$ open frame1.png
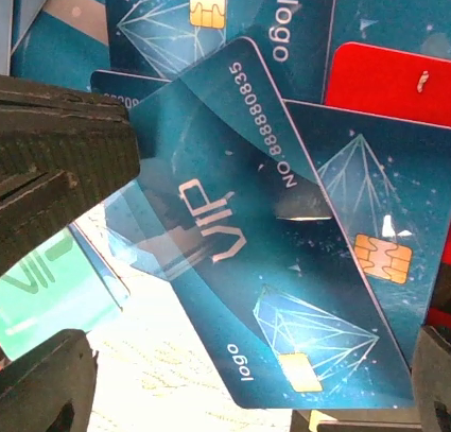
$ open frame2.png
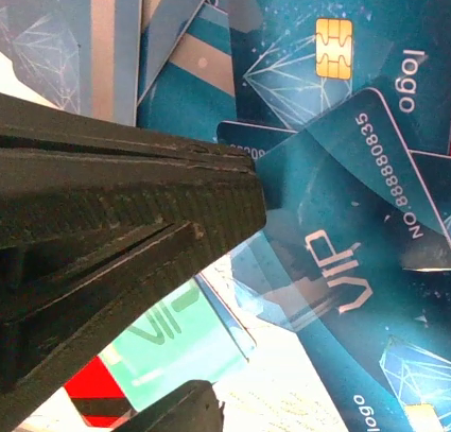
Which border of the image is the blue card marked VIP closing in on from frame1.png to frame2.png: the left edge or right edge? right edge
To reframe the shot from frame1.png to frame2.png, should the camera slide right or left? left
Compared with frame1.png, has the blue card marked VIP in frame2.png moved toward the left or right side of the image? right
